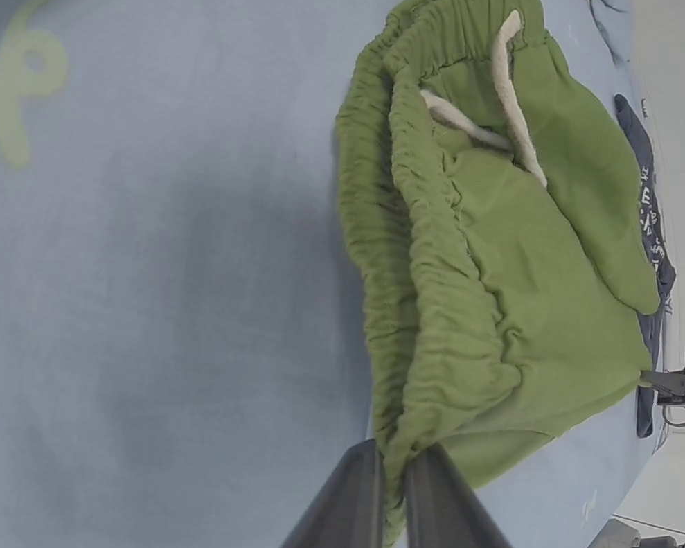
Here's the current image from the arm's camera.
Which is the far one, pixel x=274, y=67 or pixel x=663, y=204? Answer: Pixel x=663, y=204, I'd say.
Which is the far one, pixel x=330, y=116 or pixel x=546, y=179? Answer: Pixel x=546, y=179, I'd say.
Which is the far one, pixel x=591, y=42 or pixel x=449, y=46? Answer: Pixel x=591, y=42, I'd say.
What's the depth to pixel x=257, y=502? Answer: That's 105 mm.
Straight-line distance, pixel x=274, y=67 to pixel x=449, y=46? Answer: Around 75 mm.
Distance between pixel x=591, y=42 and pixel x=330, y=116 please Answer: They're about 693 mm apart.
